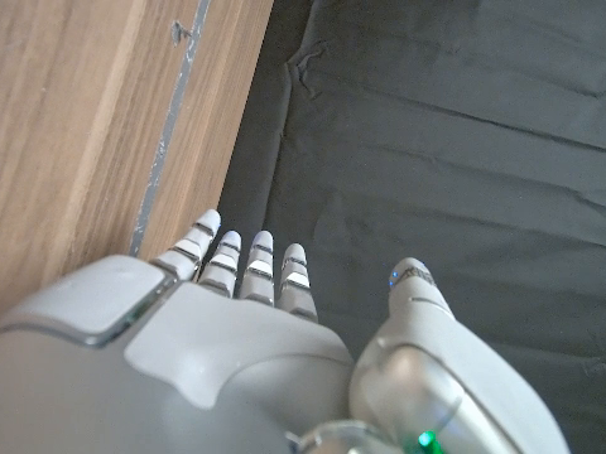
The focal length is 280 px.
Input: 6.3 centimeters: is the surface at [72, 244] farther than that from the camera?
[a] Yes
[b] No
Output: a
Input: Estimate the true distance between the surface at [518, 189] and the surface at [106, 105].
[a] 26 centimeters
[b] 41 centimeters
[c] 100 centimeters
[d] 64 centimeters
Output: d
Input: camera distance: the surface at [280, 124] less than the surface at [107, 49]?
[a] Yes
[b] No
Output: b
